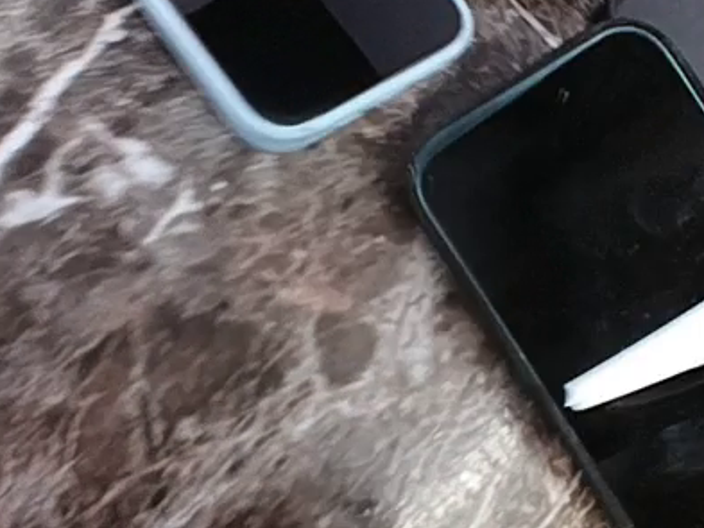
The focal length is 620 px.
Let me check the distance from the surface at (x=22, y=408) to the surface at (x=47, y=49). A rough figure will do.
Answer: As the crow flies, the surface at (x=22, y=408) to the surface at (x=47, y=49) is 9 centimetres.
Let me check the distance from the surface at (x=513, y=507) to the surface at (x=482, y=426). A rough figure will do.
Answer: As the crow flies, the surface at (x=513, y=507) to the surface at (x=482, y=426) is 2 centimetres.
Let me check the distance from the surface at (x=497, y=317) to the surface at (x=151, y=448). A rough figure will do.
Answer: As the crow flies, the surface at (x=497, y=317) to the surface at (x=151, y=448) is 8 centimetres.
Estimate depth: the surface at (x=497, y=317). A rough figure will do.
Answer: The surface at (x=497, y=317) sits 14 centimetres from the camera.
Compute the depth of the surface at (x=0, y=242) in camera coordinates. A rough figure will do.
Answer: From the viewpoint of this photo, the surface at (x=0, y=242) is 13 centimetres away.
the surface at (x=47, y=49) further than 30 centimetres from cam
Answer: no
